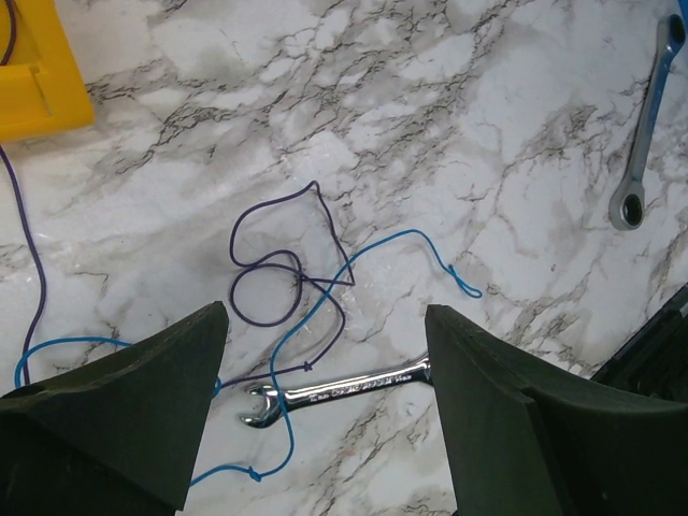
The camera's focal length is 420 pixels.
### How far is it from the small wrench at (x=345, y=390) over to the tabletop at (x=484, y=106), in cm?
22.8 cm

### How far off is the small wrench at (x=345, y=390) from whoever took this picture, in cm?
25.6 cm

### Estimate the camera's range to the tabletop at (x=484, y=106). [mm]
314 mm

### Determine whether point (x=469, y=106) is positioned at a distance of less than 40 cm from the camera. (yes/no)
Yes

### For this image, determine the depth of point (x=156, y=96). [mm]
216 mm

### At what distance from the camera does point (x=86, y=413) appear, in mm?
67 mm

